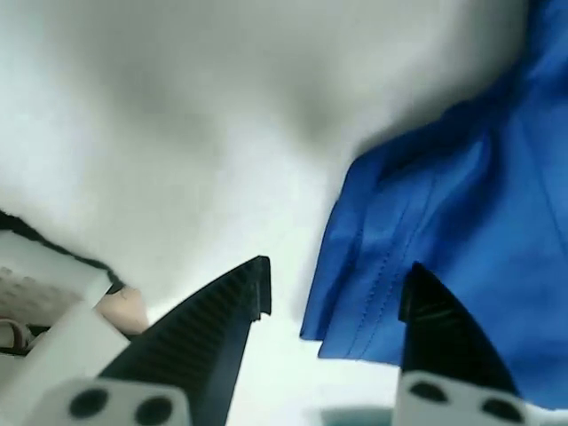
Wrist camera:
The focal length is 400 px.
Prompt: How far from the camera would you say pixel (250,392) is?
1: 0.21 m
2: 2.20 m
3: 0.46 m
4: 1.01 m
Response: 1: 0.21 m

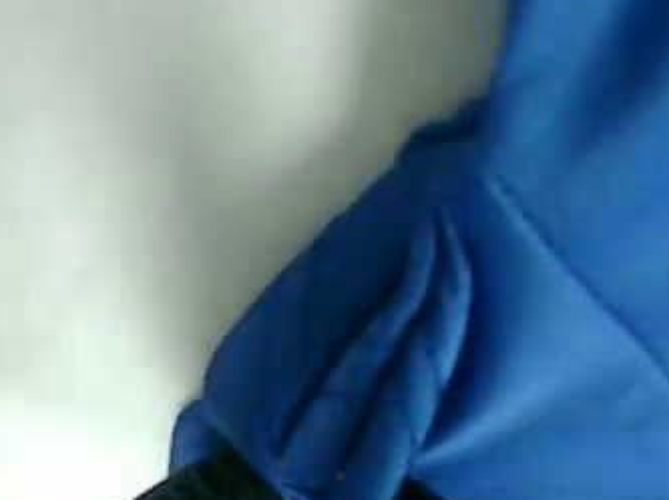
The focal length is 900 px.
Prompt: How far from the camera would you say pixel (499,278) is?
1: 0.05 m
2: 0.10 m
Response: 2: 0.10 m

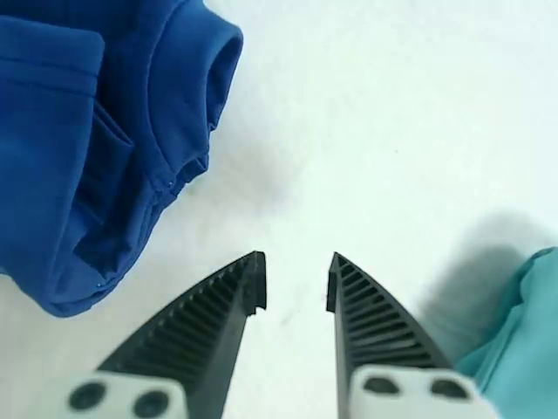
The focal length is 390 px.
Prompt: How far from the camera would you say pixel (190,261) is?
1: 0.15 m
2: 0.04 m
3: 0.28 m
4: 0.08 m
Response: 1: 0.15 m

